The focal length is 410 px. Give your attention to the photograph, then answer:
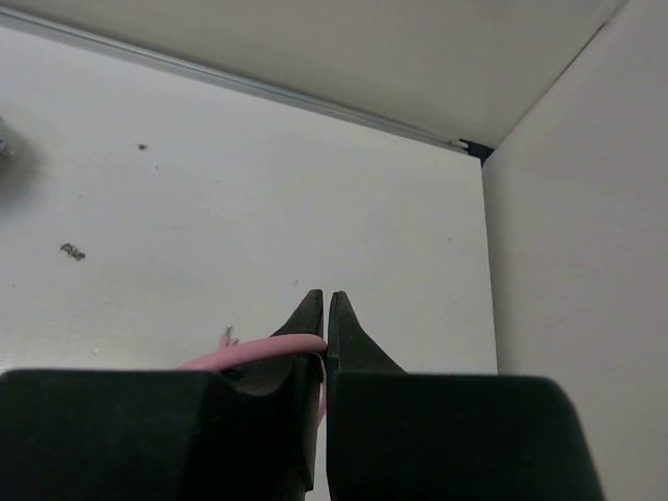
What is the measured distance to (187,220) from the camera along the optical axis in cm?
52.5

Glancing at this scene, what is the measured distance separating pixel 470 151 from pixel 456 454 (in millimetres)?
773

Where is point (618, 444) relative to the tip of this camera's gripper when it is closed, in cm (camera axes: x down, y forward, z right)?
(16.4, 22.8, 26.2)

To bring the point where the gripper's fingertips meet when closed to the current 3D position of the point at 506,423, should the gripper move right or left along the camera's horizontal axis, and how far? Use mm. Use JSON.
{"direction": "right", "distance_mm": 18}

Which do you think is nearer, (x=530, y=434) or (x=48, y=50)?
(x=530, y=434)

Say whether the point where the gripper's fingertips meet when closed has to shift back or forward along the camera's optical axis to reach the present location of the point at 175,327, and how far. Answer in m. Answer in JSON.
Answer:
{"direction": "forward", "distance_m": 0.318}

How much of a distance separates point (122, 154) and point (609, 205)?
0.600 metres

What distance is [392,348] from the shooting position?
0.529 metres

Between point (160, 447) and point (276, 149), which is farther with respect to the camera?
point (276, 149)

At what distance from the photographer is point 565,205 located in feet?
1.715

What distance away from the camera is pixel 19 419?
0.031m

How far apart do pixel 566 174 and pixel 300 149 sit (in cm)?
37.3

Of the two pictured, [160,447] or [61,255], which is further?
[61,255]

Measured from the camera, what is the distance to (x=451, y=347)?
0.553 meters

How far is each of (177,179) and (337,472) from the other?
22.55 inches

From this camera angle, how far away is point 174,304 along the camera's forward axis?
47.7 centimetres

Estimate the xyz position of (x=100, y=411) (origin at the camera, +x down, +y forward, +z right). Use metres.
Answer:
(0.013, 0.032, -0.019)

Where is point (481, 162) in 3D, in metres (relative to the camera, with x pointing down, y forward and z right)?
(-0.156, 0.746, 0.253)

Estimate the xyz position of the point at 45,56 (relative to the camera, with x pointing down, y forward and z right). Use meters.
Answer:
(-0.269, 0.572, -0.420)

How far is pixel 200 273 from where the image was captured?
19.73 inches

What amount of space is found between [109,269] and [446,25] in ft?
1.745

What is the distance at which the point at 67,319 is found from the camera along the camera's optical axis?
0.439 metres

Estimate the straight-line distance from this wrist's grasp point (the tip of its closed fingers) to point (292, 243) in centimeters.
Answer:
41.0

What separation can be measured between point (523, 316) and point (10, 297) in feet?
2.011

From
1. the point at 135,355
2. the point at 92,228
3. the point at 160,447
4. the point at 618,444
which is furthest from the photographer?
the point at 92,228

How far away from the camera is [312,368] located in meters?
0.079

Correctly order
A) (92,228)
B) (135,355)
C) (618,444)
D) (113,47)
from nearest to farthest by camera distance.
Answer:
(618,444), (135,355), (92,228), (113,47)
